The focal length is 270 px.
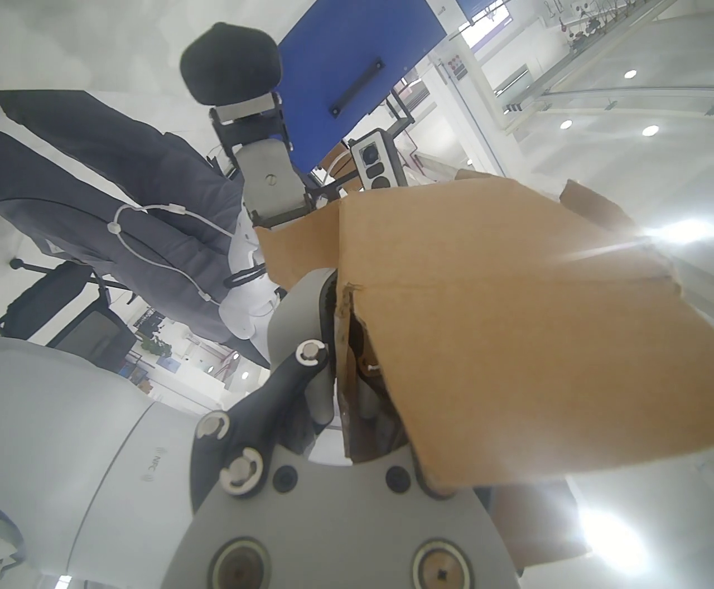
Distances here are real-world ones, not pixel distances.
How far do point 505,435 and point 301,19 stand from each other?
2.086ft

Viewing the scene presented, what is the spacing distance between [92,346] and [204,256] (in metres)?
1.413

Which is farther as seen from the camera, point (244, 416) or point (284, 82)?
point (284, 82)

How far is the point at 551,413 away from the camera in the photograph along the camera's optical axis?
6.3 cm

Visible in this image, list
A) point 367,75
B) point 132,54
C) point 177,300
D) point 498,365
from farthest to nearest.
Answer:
point 177,300 > point 367,75 > point 132,54 > point 498,365

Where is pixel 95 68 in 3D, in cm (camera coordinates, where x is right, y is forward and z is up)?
(-19.2, 18.0, 17.1)

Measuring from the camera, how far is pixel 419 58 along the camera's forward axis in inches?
20.34

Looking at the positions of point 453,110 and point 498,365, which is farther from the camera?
point 453,110

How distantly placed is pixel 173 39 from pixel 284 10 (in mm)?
223

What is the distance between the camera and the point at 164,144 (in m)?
0.699

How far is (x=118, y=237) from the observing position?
0.618 metres

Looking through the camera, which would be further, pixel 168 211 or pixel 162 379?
pixel 162 379

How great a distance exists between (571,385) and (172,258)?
0.785 m

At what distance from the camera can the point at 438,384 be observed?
0.223 feet

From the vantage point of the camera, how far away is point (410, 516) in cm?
5.3

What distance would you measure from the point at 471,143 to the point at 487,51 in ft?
5.326

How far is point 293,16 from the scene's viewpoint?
0.396 m

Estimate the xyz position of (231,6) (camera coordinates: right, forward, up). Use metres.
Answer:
(-0.122, 0.258, 0.304)

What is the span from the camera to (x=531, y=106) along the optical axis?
183.48 inches

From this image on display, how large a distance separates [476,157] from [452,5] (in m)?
2.456

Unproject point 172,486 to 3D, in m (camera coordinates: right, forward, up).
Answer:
(-0.198, 0.288, -0.218)

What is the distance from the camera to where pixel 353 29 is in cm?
46.1

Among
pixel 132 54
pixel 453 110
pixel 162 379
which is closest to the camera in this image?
pixel 132 54
